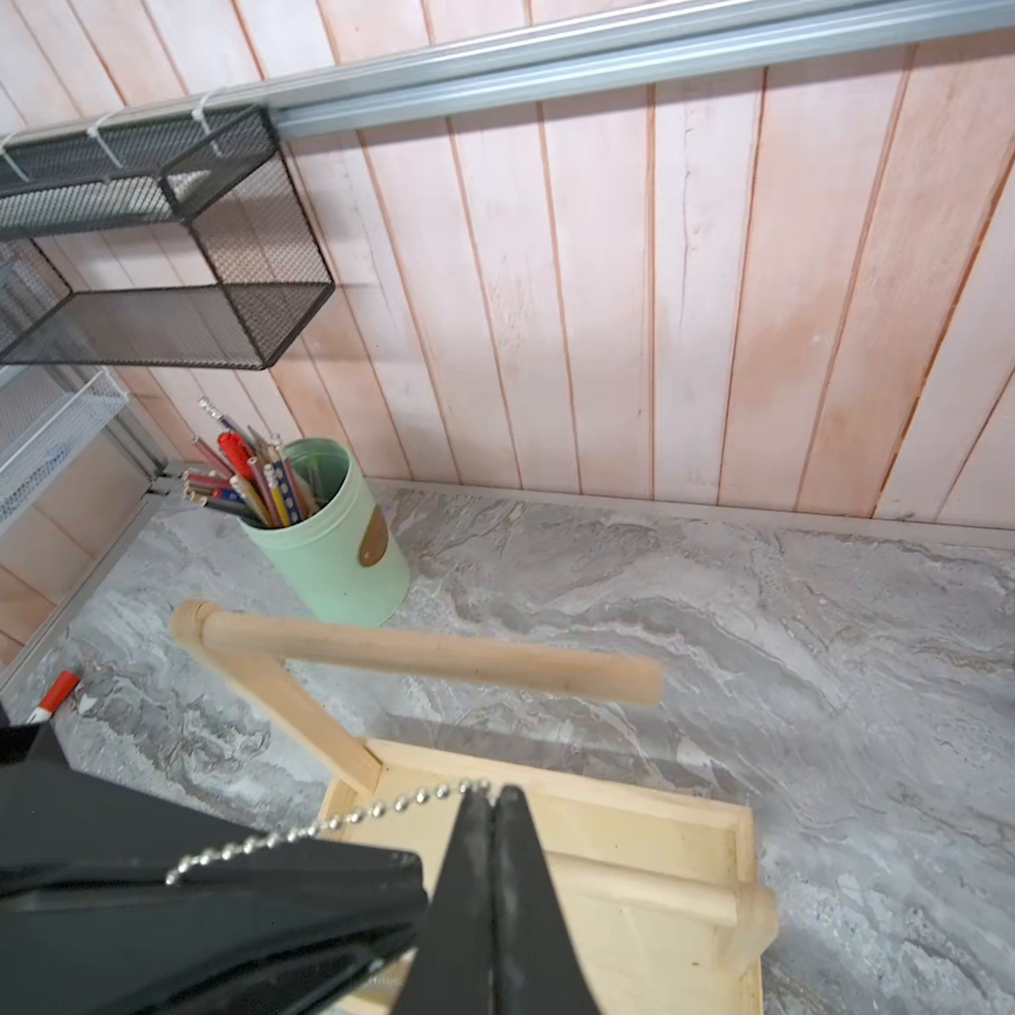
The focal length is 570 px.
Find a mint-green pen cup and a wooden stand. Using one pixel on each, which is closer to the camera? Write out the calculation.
Mint-green pen cup: pixel (334, 555), depth ≈ 48.5 cm
Wooden stand: pixel (666, 900), depth ≈ 26.0 cm
Comparison: 26.0 < 48.5
Closer: wooden stand
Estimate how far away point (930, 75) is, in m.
0.32
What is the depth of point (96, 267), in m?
0.60
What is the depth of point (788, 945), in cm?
35.5
